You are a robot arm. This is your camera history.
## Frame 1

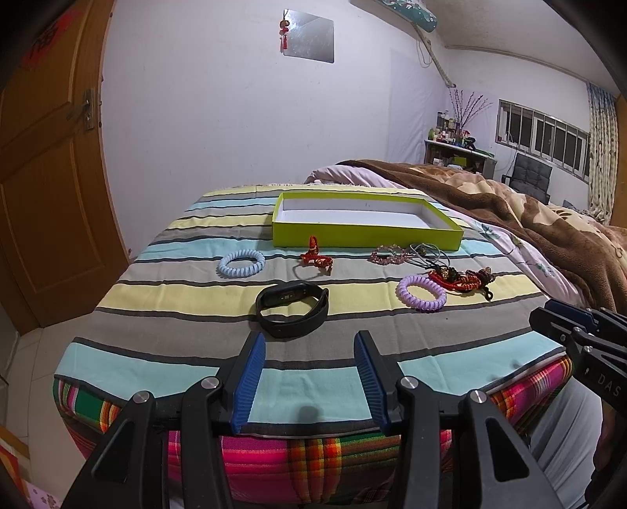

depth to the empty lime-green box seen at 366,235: 0.303 meters
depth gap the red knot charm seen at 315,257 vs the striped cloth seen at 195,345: 0.104 meters
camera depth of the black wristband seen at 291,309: 0.214 meters
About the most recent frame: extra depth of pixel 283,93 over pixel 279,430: 1.046 meters
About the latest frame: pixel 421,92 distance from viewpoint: 1.728 meters
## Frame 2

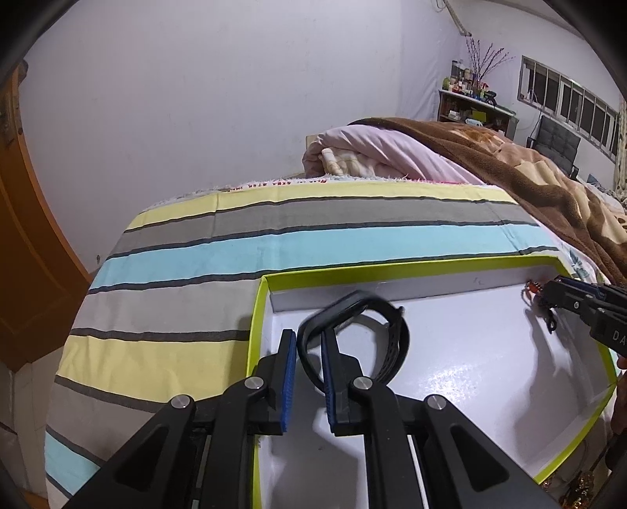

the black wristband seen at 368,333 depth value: 0.144 meters
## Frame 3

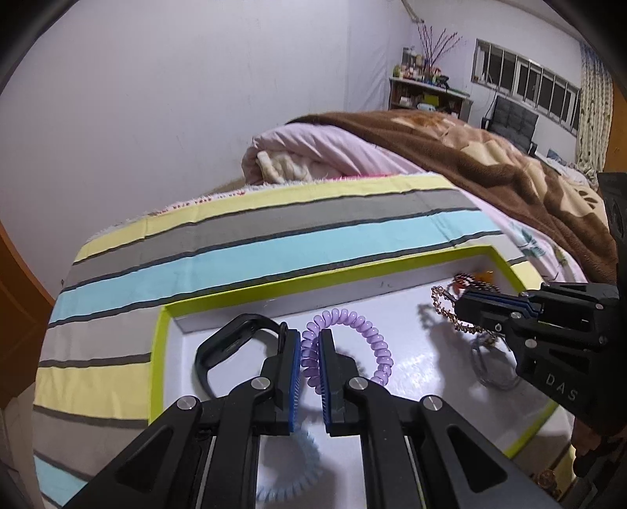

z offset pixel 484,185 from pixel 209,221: 0.207 meters
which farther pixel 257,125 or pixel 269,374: Pixel 257,125
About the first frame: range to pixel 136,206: 1.037 meters
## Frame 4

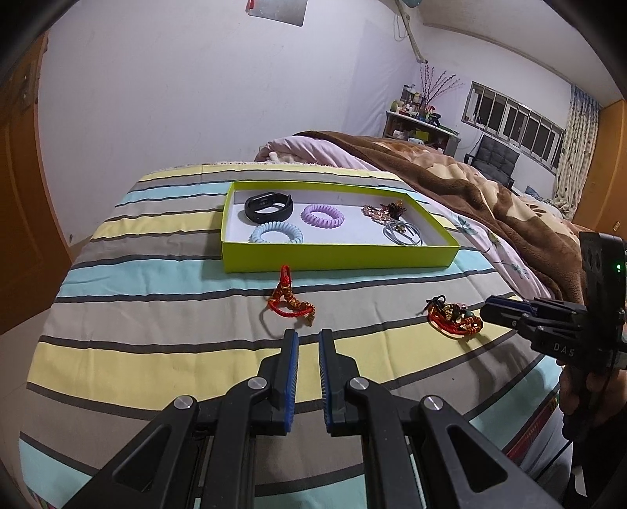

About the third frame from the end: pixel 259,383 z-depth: 0.076 meters
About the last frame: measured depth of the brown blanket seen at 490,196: 0.680 meters
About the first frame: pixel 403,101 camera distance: 1.680 meters
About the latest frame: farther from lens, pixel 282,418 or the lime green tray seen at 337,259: The lime green tray seen at 337,259
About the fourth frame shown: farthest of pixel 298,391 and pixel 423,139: Pixel 423,139
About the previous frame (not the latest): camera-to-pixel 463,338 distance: 0.153 meters
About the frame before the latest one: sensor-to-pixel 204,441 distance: 0.061 meters
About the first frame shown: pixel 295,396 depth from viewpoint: 0.142 meters
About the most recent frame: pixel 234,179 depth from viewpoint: 0.382 meters
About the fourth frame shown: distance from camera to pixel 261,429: 0.066 meters
